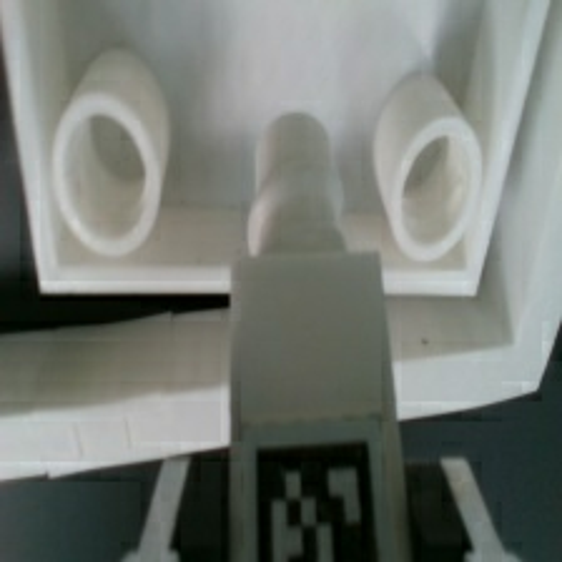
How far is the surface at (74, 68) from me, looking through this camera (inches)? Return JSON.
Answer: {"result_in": 5.5}
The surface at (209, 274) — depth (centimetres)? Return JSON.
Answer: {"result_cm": 14.5}
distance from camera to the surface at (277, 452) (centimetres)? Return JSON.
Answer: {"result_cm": 7.0}
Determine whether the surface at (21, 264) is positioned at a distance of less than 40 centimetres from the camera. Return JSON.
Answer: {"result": true}
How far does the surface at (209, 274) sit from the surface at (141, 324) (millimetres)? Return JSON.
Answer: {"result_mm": 56}
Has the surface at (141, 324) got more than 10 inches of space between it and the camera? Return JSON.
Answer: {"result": false}
